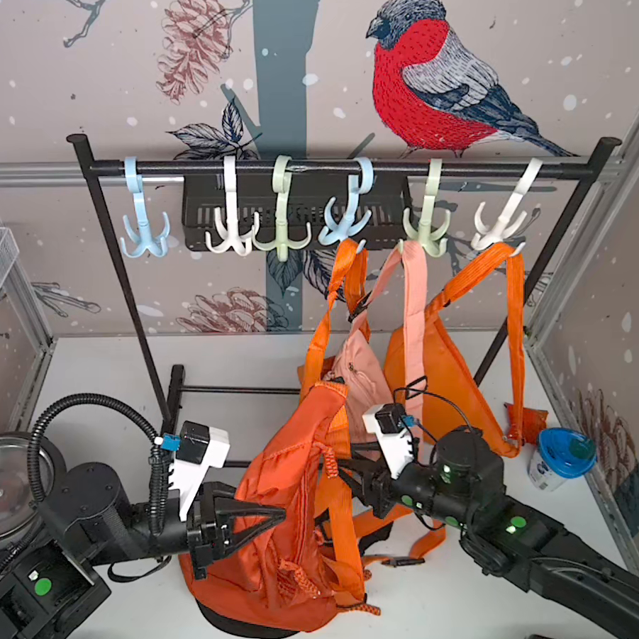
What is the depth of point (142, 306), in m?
1.208
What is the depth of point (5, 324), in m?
1.125
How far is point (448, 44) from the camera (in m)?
0.827
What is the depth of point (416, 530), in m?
0.913
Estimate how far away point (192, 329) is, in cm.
126.6
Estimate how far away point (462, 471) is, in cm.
56.9
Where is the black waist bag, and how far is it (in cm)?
(242, 628), 79.9 cm
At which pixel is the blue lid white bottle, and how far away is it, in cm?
(563, 453), 91.2 cm
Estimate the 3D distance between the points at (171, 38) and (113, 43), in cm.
9.4
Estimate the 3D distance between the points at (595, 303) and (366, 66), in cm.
65.6
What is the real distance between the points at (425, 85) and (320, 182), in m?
0.382
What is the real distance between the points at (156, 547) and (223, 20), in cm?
78.2
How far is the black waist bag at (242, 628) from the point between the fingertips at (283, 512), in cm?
35.1
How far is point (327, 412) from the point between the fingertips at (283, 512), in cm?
11.7
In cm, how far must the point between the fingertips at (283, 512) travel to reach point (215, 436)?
12.1
